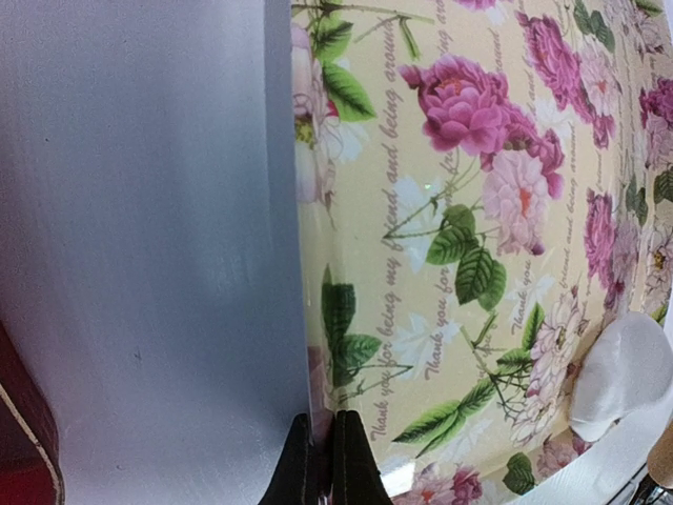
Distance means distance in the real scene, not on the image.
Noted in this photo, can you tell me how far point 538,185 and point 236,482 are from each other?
13.3cm

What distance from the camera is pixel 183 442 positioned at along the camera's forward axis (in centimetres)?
8.4

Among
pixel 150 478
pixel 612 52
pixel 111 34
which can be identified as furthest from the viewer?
pixel 612 52

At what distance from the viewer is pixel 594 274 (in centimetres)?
12.2

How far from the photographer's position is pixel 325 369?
0.294 feet

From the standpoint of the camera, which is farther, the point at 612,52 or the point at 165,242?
the point at 612,52

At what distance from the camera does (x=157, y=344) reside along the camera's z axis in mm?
78

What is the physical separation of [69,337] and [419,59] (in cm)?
11.5

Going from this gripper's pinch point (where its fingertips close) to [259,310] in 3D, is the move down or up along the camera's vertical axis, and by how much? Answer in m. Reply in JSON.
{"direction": "up", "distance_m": 0.037}

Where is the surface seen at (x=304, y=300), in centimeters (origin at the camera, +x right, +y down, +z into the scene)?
(-0.5, 1.3, 8.5)

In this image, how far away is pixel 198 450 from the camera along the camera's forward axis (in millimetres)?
85

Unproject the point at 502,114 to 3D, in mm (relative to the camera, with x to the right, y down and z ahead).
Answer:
(52, -39, 93)

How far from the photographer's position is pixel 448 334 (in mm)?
101

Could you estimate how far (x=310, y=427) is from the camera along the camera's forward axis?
0.08 m

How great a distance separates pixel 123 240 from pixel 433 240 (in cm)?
7.8

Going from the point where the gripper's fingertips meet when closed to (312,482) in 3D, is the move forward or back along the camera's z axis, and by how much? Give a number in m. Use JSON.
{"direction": "back", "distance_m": 0.027}

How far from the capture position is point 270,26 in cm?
7.1

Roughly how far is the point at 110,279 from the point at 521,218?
0.383 feet

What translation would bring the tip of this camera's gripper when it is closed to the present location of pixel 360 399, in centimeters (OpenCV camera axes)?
(0.9, -0.8, 0.2)

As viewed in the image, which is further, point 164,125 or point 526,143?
point 526,143

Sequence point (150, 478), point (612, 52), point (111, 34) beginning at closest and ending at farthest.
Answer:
point (111, 34) → point (150, 478) → point (612, 52)

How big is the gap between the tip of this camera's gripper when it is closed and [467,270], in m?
0.06

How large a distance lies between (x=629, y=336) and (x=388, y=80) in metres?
0.17

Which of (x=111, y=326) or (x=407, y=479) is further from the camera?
(x=407, y=479)

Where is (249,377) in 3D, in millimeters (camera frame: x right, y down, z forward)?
(-19, 33, 84)

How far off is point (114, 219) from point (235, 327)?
0.04 metres

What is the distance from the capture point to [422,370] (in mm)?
101
